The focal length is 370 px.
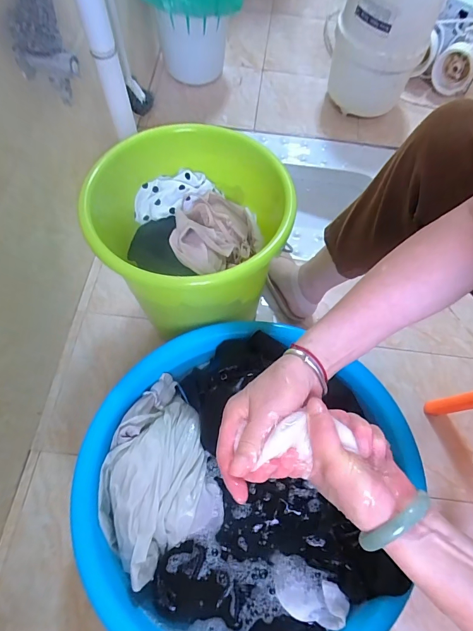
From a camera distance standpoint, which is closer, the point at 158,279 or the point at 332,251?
the point at 158,279

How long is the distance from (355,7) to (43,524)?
1304 mm

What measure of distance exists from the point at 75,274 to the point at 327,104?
2.780 ft

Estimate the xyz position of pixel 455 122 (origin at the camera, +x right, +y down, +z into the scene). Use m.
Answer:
(0.236, -0.202, 0.418)

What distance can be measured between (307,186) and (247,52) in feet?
1.628

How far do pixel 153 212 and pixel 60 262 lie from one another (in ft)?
0.752

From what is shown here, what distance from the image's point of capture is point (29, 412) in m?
0.685

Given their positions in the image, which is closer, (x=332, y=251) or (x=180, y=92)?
(x=332, y=251)

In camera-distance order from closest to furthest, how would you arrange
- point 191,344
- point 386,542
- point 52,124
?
point 386,542, point 191,344, point 52,124

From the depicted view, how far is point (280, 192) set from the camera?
730 mm

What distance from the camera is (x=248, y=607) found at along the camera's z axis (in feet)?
1.470

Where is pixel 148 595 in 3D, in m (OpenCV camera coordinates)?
(-0.118, 0.380, 0.459)

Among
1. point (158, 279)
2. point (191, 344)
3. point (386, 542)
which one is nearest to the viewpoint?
point (386, 542)

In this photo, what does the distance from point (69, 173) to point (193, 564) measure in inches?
28.34

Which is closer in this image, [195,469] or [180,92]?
[195,469]

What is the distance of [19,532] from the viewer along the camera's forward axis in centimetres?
61.5

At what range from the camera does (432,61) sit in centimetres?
119.0

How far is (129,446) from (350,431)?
34.1 cm

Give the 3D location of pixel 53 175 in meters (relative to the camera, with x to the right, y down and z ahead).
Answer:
(-0.326, -0.241, 0.719)

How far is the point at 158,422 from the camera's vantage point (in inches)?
21.97

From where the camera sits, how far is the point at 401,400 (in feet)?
2.423

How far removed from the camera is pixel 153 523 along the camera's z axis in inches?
18.74

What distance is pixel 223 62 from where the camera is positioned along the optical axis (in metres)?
1.162
